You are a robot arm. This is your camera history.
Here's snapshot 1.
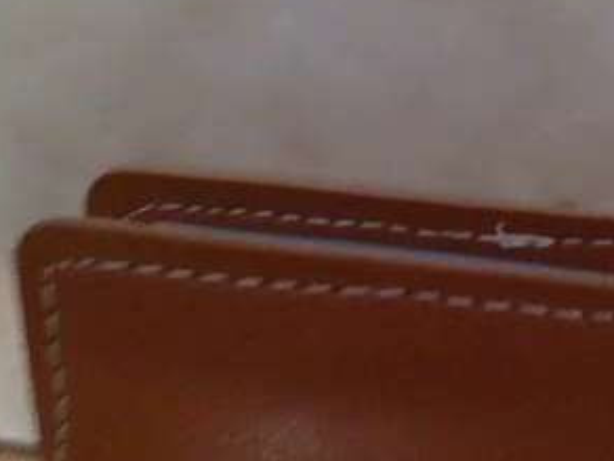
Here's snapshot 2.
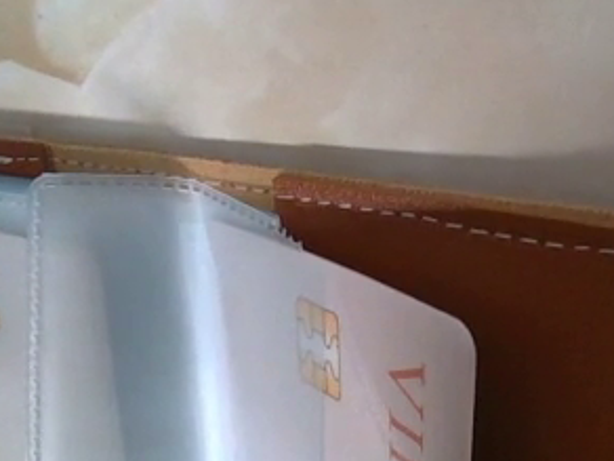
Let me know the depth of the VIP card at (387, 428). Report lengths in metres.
0.095

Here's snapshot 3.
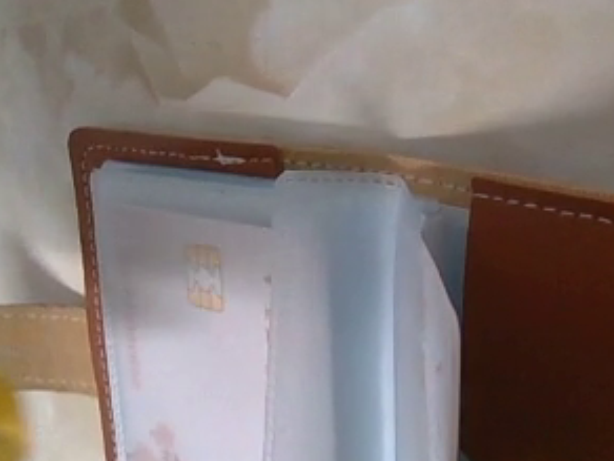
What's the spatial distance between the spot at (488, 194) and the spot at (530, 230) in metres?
0.009

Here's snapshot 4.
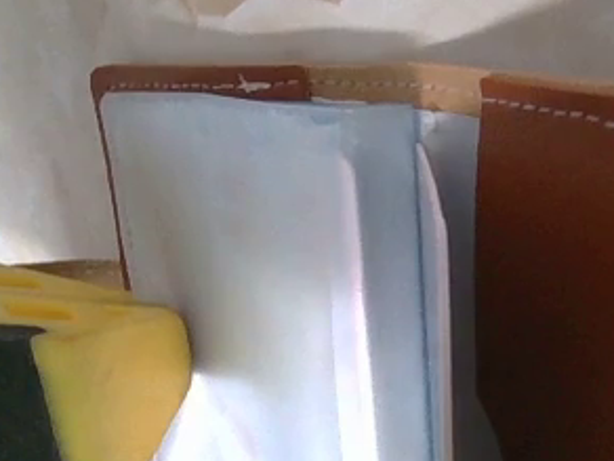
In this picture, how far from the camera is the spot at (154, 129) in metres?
0.149

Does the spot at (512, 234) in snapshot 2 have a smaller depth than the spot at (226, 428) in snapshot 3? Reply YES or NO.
YES

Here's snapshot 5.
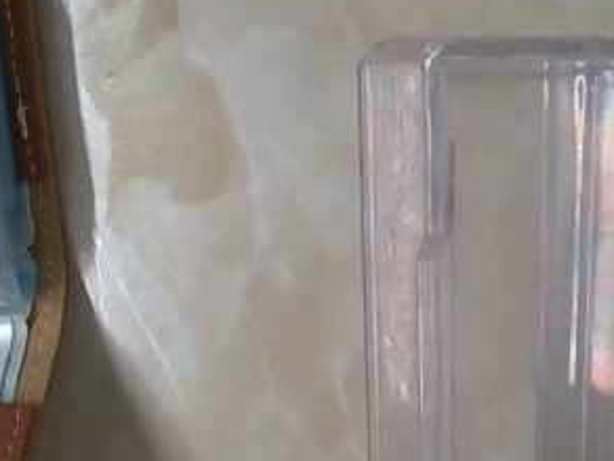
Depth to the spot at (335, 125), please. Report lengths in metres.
0.151

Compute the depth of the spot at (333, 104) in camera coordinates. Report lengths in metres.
0.150

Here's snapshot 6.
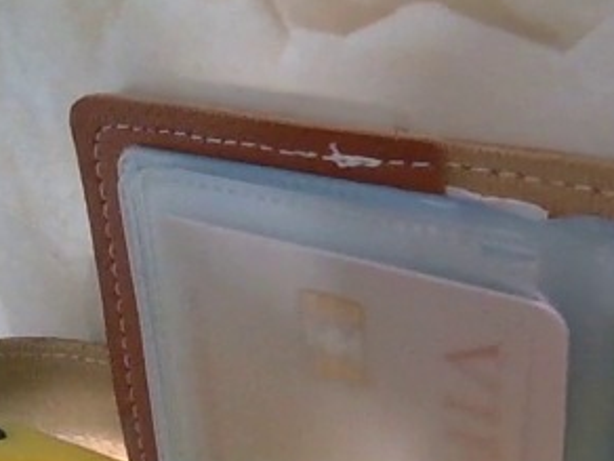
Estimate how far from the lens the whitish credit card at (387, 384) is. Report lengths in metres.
0.091

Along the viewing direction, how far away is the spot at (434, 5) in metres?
0.086

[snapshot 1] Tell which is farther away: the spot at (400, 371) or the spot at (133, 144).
spot at (133, 144)

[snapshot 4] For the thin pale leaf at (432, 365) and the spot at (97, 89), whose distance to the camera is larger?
spot at (97, 89)

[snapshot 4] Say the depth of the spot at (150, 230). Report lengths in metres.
0.156

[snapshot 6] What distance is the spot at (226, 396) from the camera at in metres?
0.109

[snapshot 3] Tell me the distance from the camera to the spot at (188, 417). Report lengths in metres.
0.158

